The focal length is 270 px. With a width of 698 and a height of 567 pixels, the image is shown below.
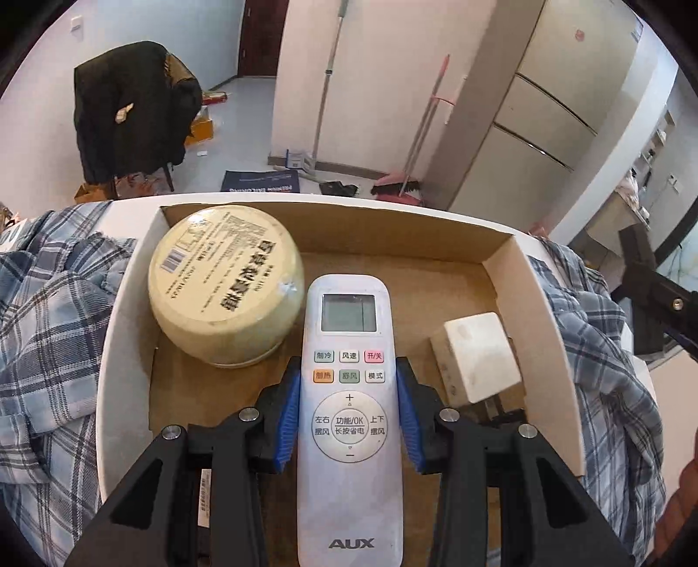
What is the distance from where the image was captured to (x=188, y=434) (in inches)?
2.66

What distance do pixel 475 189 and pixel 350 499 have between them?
1.24m

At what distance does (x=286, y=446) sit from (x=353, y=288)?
0.256 feet

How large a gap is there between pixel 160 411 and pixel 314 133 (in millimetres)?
1502

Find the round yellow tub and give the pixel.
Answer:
(224, 283)

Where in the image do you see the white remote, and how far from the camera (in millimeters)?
[349, 392], 102 millimeters

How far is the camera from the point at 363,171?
4.862ft

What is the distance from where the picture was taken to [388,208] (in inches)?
5.75

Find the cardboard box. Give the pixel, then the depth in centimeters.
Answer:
(541, 305), 14.4 centimeters

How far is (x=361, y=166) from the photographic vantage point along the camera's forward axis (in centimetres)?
146.1

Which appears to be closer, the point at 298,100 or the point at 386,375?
the point at 386,375

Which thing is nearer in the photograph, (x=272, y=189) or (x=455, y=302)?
(x=455, y=302)

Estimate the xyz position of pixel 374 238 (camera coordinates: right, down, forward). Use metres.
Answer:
(0.016, -0.034, 0.162)

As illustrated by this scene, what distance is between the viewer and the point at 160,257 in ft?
0.30

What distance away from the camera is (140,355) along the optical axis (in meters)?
0.10

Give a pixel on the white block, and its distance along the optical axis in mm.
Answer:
(475, 355), 133 mm

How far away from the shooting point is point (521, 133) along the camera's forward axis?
76.2 centimetres

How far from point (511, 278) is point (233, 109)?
108.43 inches

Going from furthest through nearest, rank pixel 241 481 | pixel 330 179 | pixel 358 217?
pixel 330 179, pixel 358 217, pixel 241 481

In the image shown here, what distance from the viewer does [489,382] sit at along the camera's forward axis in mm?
126

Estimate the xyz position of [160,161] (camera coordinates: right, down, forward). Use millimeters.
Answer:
(-873, -616, 900)
